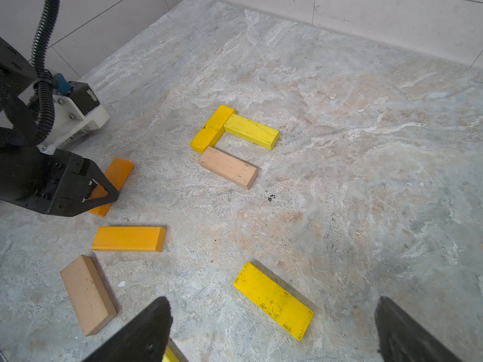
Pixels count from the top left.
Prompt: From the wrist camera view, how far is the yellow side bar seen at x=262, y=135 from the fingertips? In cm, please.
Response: Around 27.2 centimeters.

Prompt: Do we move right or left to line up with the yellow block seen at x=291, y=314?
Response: Right.

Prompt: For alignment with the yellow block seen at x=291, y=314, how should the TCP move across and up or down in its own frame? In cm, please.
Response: 2.3 centimeters right, then 12.9 centimeters down.

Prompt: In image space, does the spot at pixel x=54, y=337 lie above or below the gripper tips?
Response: Below.

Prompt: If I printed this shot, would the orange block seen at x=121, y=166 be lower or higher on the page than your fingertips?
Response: Higher.

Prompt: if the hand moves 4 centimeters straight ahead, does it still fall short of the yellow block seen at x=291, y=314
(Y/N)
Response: Y.

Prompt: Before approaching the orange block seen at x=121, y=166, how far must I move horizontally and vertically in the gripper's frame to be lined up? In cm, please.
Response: 24.2 centimeters left, then 3.7 centimeters down.

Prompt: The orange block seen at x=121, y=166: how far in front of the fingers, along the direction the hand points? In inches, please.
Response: Around 10.0 inches.

